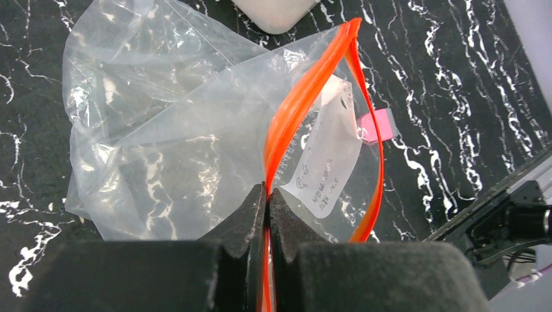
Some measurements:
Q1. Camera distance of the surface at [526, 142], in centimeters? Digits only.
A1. 51.7

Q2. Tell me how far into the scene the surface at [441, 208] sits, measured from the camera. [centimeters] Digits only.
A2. 42.7

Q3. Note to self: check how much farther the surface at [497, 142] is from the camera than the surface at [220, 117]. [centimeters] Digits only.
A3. 16.8

